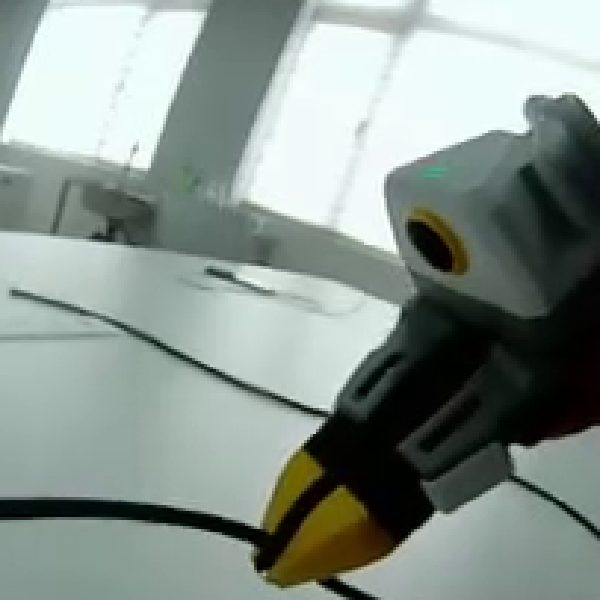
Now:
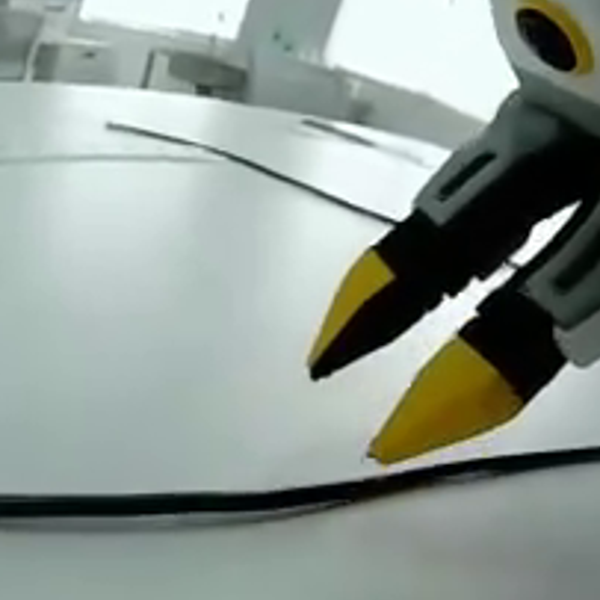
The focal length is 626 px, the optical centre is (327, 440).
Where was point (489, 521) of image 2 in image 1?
out of view
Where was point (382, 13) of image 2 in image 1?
[289, 146]
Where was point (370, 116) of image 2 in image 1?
[273, 255]
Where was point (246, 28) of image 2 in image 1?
[158, 160]
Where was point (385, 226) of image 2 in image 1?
[280, 403]
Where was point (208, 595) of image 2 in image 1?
out of view
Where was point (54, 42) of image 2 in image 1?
out of view
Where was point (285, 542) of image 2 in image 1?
out of view
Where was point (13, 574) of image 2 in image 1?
out of view
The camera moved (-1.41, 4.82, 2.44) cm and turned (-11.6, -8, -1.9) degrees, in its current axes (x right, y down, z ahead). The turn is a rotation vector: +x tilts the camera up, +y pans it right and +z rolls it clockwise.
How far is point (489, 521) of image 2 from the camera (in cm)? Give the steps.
Match in image 1: out of view, so can't triangulate
Depth by eye: about 23.6 cm
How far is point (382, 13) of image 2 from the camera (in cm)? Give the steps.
Match in image 1: (289, 146)
Lens distortion: too large to triangulate
Depth by eye: about 263.9 cm
